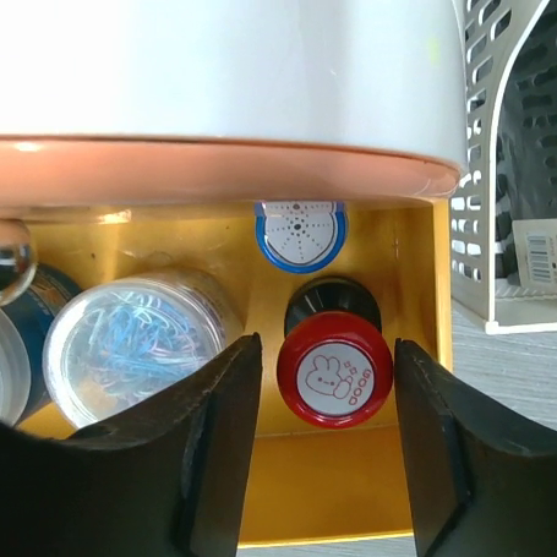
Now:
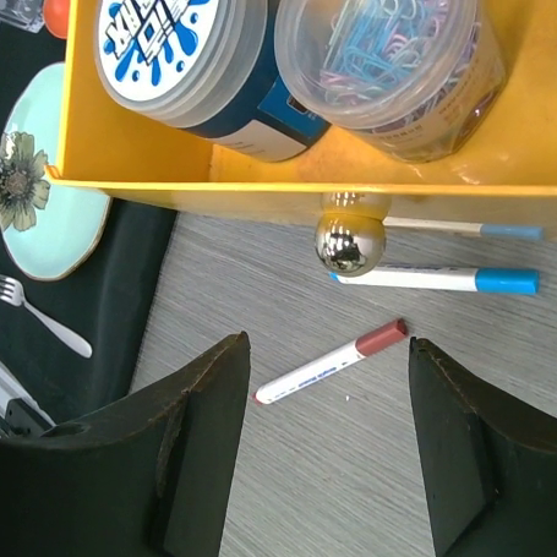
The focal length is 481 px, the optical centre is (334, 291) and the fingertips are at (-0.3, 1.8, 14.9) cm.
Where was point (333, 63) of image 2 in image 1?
[98, 359]
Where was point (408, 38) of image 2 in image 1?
[167, 349]
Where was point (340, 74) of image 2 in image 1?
[106, 368]
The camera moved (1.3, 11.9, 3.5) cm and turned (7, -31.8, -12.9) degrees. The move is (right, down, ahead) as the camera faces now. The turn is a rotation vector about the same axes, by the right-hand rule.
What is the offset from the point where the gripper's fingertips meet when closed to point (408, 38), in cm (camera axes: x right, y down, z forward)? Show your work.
Match in image 1: (167, 349)
Lens distortion: small
Without the rotation = (167, 349) rotated by (-7, 31.8, 12.9) degrees = (424, 399)
Parallax in y = 399 − 38 = 361 px
Pixels from centre = 399 − 291 = 108 px
Depth = (focal length × move down − pixels from centre × move ahead) / parallax = (481 × 11.9 − 108 × 3.5) / 361 = (5723.9 − 378) / 361 = 5345.9 / 361 = 14.8 cm
Right of the camera = (x − centre x) × depth / focal length = (408 − 334) × 14.8 / 481 = 2.3 cm
Down from the camera = (y − centre y) × depth / focal length = (38 − 291) × 14.8 / 481 = -7.8 cm
From the fingertips = (right, down, depth) − fingertips = (2.3, -7.8, 14.8) − (-0.3, 1.8, 14.9) = (2.6, -9.6, -0.1) cm
Would closing now pinch that exact spot? no
